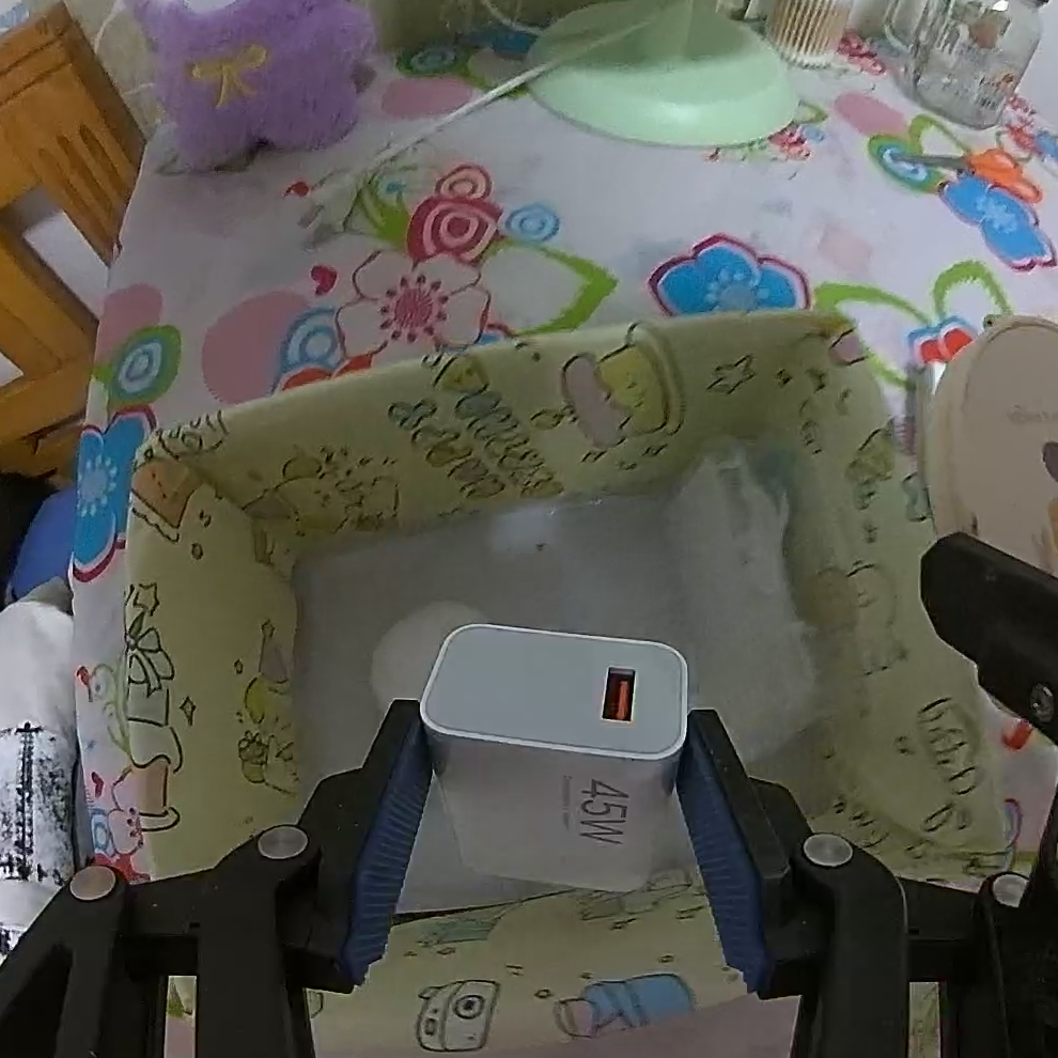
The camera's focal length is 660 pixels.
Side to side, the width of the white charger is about 42 millimetres.
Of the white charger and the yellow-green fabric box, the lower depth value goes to the white charger.
